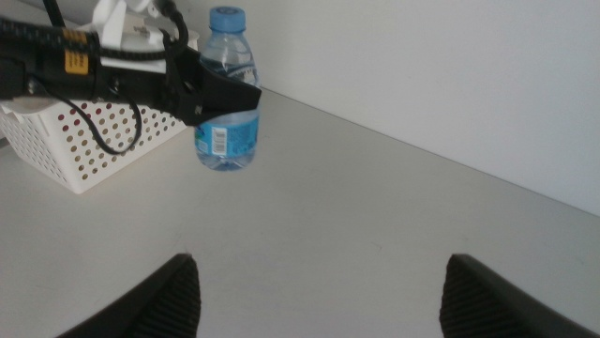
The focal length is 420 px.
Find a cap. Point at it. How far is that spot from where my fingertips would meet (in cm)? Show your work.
Where the fingertips would meet: pixel (319, 285), depth ≈ 11.9 cm
Cap: pixel (228, 17), depth ≈ 36.9 cm
Forward = object depth − fingertip depth = 36.9 − 11.9 = 25.0 cm
Right of the fingertips ≈ -6.4 cm
Down from the fingertips ≈ -16.5 cm
Distance = √(forward² + right² + down²) = √(25.0² + (-6.4)² + (-16.5)²) = 30.6 cm
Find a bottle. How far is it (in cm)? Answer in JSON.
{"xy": [226, 134], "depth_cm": 40.8}
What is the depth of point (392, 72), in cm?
61.5
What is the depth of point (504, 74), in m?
0.523
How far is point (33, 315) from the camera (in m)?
0.439
